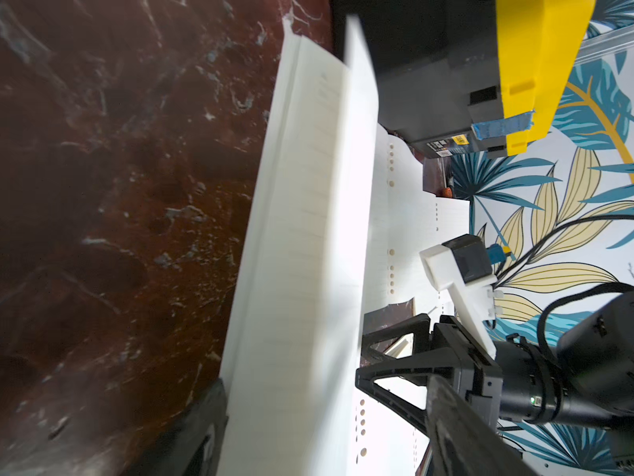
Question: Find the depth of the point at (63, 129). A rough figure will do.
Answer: about 10 centimetres

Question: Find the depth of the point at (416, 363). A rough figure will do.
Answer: about 20 centimetres

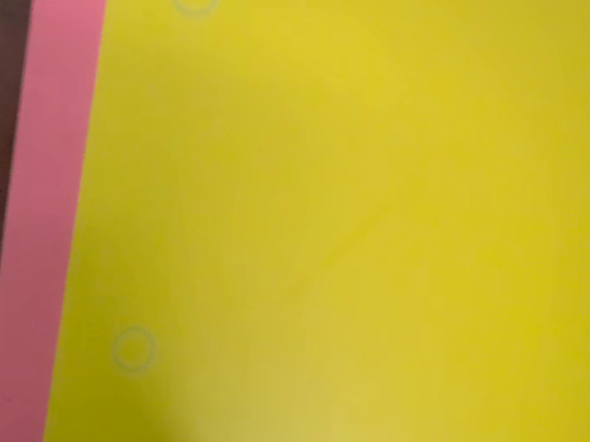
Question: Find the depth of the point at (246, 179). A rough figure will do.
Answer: about 9 centimetres

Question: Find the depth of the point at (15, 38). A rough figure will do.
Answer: about 8 centimetres

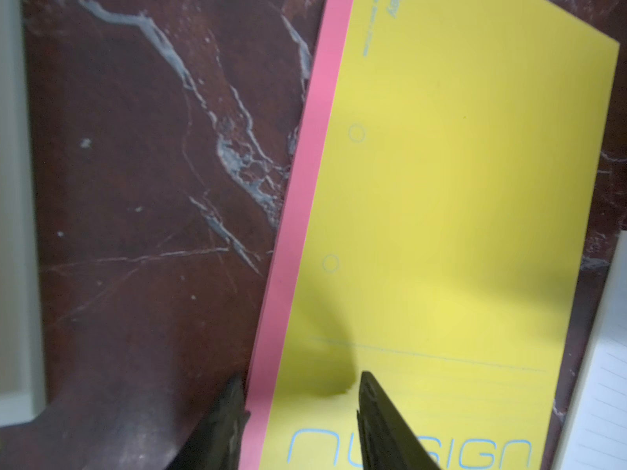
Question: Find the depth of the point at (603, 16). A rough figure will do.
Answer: about 14 centimetres

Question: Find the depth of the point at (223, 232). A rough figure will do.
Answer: about 9 centimetres

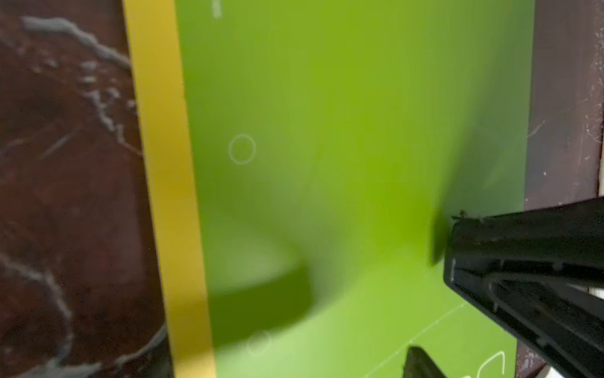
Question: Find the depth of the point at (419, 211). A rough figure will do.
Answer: about 14 centimetres

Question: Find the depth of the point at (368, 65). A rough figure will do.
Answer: about 11 centimetres

